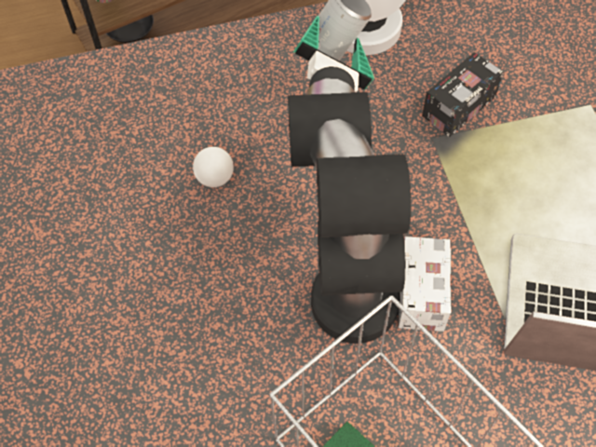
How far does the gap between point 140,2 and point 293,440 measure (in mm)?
1378

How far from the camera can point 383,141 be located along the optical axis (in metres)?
1.465

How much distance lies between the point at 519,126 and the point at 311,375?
1.972 ft

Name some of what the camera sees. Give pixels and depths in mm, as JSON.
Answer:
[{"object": "can", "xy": [341, 25], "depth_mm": 1356}, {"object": "ball", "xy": [212, 167], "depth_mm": 1366}]

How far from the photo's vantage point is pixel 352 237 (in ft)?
3.578

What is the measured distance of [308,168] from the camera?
1.438m

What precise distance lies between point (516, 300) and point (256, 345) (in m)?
0.414

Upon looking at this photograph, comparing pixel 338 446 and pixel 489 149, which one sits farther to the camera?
pixel 489 149

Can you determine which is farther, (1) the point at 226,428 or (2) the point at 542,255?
(2) the point at 542,255

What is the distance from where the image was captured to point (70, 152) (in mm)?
1461

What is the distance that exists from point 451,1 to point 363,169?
73.0 centimetres

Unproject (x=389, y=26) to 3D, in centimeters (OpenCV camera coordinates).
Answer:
(17.4, -37.4, 155.7)

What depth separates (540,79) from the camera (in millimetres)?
1532

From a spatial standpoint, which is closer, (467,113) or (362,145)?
(362,145)

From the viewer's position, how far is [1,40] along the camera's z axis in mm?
2456

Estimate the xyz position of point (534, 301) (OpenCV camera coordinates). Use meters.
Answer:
(0.371, 0.122, 1.287)

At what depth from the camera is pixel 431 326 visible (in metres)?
1.266

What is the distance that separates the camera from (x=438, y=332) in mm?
1278
